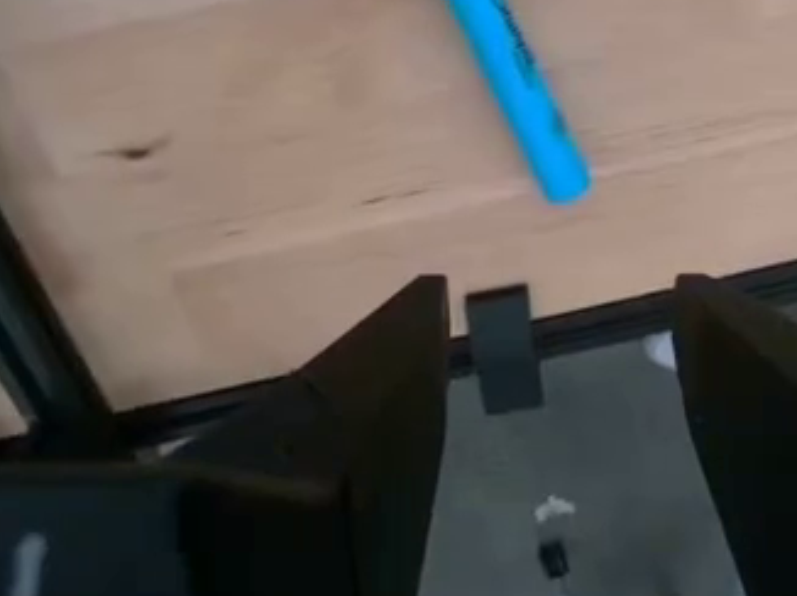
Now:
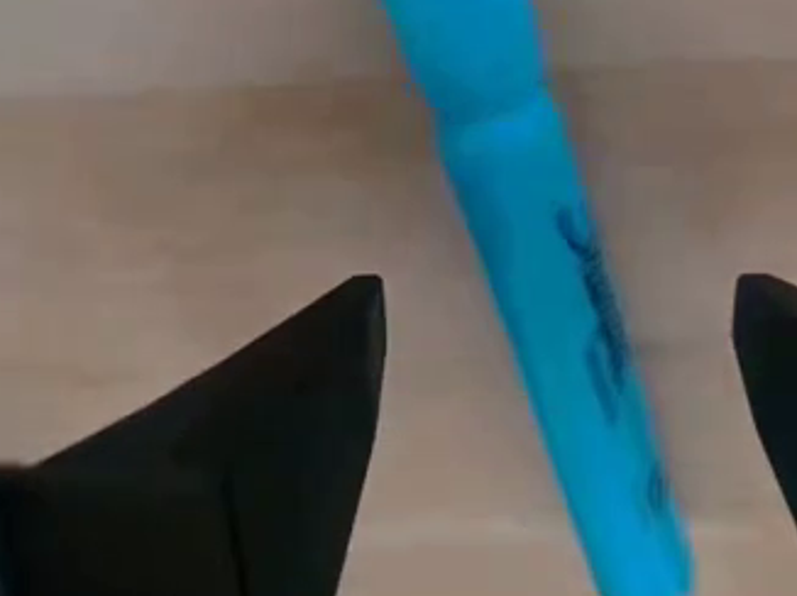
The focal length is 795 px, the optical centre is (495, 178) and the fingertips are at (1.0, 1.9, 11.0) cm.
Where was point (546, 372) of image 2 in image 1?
[493, 61]
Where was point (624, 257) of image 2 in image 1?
[523, 16]
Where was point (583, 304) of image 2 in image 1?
[508, 34]
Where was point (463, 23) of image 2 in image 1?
out of view
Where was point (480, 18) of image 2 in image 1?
out of view
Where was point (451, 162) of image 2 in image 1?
out of view
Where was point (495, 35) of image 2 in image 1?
out of view
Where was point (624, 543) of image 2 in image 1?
[548, 153]
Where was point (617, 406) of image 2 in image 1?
[532, 81]
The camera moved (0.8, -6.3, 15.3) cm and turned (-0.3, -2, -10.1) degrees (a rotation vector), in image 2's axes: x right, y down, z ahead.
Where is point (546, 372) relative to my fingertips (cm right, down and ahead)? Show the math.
Same point in image 1: (493, 61)
Lens distortion: small
With the camera's turn undone = (493, 61) rotated by (0.3, 2, 10.1) degrees = (542, 61)
Shift in y = 61 - 372 = -311 px
Pixels from centre = 61 - 178 = -117 px
Depth = (focal length * move down - pixels from centre * move ahead) / shift = (795 * (-6.3) - (-117) * 15.3) / (-311) = (-5008.5 - (-1790.1)) / (-311) = -3218.4 / (-311) = 10.3 cm
Right of the camera = (x - centre x) * depth / focal length = (546 - 495) * 10.3 / 795 = 0.7 cm
Down from the camera = (y - centre y) * depth / focal length = (372 - 178) * 10.3 / 795 = 2.5 cm
Offset = (right, down, depth) - fingertips = (0.7, 2.5, 10.3) - (1.0, 1.9, 11.0) = (-0.3, 0.6, -0.7) cm
Is that point where the fingertips would close? yes
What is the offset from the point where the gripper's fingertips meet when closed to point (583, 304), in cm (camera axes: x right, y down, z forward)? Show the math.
Same point in image 1: (508, 34)
Lens distortion: small
With the camera's turn undone = (508, 34) rotated by (0.3, 2, 10.1) degrees = (561, 36)
Shift in y = 36 - 304 = -268 px
Pixels from centre = 36 - 178 = -142 px
Depth = (focal length * move down - pixels from centre * move ahead) / shift = (795 * (-6.3) - (-142) * 15.3) / (-268) = (-5008.5 - (-2172.6)) / (-268) = -2835.9 / (-268) = 10.6 cm
Right of the camera = (x - centre x) * depth / focal length = (583 - 495) * 10.6 / 795 = 1.2 cm
Down from the camera = (y - centre y) * depth / focal length = (304 - 178) * 10.6 / 795 = 1.7 cm
Offset = (right, down, depth) - fingertips = (1.2, 1.7, 10.6) - (1.0, 1.9, 11.0) = (0.2, -0.2, -0.4) cm
Is that point where the fingertips would close? yes
